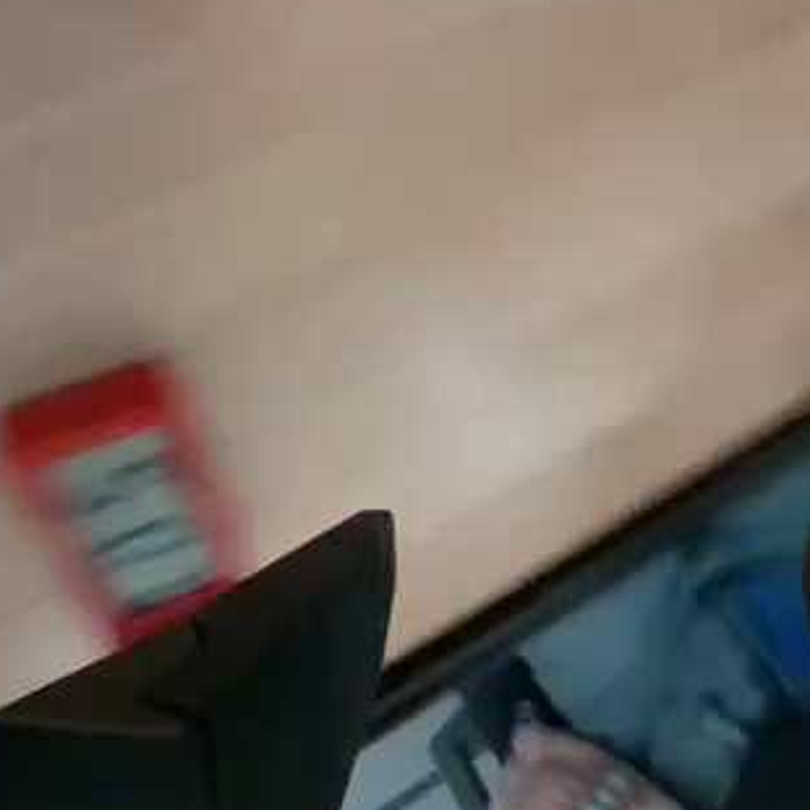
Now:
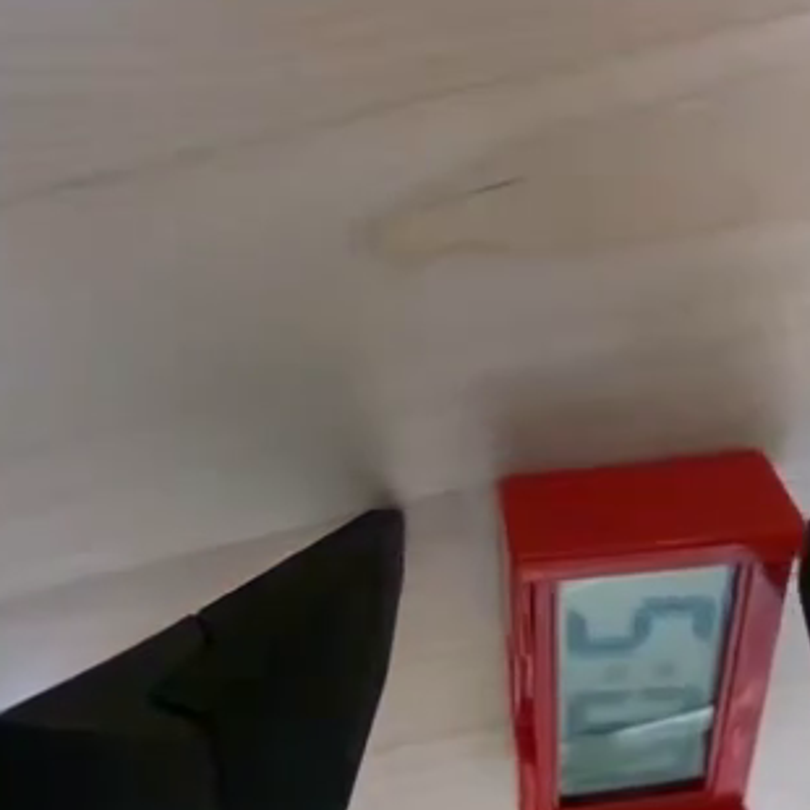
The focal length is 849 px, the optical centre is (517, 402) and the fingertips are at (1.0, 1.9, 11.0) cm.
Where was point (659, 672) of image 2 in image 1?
[150, 510]
